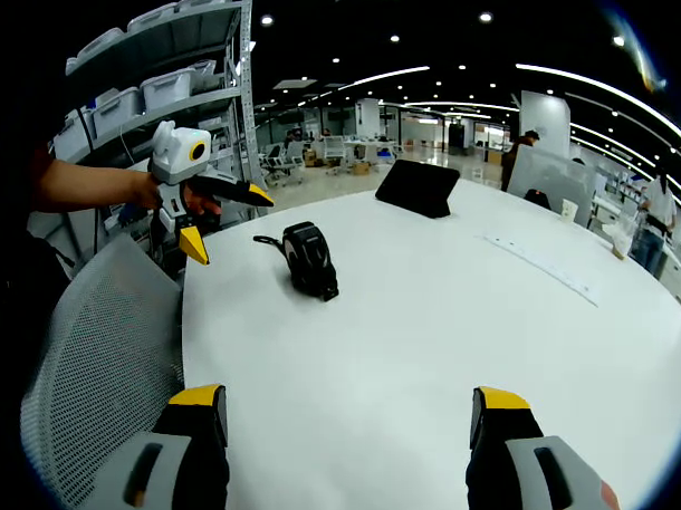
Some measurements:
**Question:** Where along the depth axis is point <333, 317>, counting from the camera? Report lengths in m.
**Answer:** Around 0.279 metres.

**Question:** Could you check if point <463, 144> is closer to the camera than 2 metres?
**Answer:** no

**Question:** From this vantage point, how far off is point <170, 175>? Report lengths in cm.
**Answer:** Roughly 22.1 centimetres from the viewpoint.

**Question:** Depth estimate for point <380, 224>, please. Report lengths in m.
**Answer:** About 0.514 metres.

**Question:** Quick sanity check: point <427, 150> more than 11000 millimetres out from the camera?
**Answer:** no

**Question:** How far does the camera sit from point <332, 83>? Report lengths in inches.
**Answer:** Point <332, 83> sits about 163.9 inches away.

